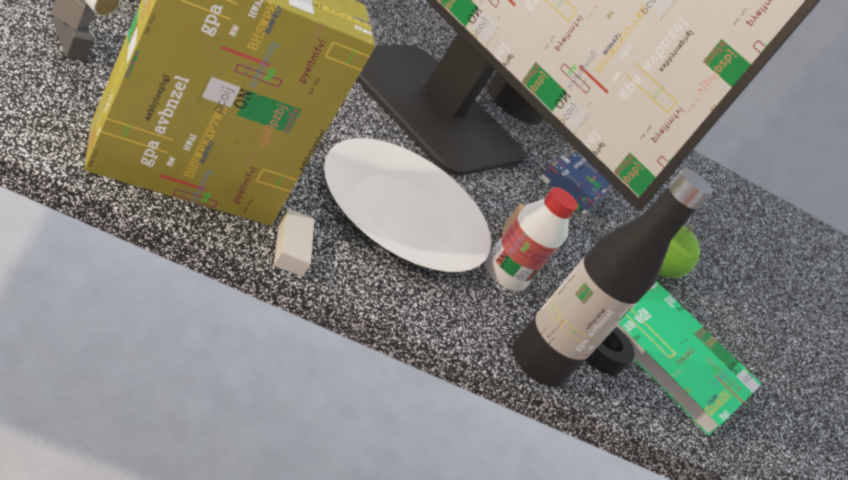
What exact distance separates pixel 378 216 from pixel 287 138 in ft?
0.572

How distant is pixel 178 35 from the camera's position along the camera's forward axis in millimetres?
719

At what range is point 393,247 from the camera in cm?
90.3

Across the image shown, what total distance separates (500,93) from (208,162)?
569 millimetres

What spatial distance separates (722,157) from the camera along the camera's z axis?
3676 mm

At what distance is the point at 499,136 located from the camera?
1198mm

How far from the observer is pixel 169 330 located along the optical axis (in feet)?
5.730

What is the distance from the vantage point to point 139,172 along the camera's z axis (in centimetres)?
79.5

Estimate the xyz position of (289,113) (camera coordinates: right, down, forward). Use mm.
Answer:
(-107, -100, 781)

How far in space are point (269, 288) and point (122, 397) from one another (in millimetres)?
878

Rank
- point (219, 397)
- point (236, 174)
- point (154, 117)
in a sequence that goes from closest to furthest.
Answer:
point (154, 117) < point (236, 174) < point (219, 397)

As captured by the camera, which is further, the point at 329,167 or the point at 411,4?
the point at 411,4

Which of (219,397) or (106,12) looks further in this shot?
(219,397)

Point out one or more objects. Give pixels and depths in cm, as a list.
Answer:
- block [294, 242]: 82.8 cm
- book [686, 359]: 102.2 cm

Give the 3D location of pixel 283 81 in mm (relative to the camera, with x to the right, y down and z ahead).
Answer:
(-109, -122, 761)

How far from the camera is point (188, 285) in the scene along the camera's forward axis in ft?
6.079

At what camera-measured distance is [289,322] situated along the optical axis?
1922mm

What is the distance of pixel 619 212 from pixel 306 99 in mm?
580
